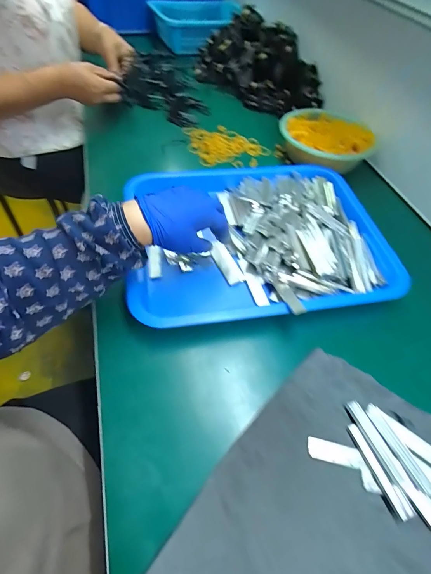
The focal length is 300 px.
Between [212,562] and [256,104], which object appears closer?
[212,562]

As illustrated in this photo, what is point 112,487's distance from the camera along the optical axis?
28.8cm

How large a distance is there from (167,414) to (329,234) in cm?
33.3

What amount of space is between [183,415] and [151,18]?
1.264 m

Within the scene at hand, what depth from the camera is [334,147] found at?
0.561 meters

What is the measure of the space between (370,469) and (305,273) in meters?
0.233

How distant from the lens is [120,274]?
0.358 metres

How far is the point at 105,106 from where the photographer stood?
2.387 ft

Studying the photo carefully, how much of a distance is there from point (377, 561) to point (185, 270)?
1.206ft

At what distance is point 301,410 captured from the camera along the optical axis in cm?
33.4

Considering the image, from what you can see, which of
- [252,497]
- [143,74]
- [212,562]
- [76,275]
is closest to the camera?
[212,562]

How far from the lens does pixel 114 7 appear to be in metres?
0.965

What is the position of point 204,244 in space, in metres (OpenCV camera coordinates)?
(-0.015, -0.054, 0.384)

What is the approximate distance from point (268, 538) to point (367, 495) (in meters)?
0.106

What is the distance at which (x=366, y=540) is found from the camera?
10.69 inches

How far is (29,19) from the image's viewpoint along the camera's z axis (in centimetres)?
57.1

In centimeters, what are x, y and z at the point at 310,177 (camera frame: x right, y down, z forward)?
(17.6, -20.4, 55.9)

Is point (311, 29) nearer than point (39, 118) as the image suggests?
No

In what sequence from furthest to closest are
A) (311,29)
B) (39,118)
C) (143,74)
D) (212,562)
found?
(311,29) > (143,74) > (39,118) > (212,562)

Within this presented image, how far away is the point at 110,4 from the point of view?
0.953 m

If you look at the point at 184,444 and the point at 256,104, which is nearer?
the point at 184,444

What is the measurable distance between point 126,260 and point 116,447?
0.634 ft

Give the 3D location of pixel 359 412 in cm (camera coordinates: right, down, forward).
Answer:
(16.1, 14.0, 33.6)
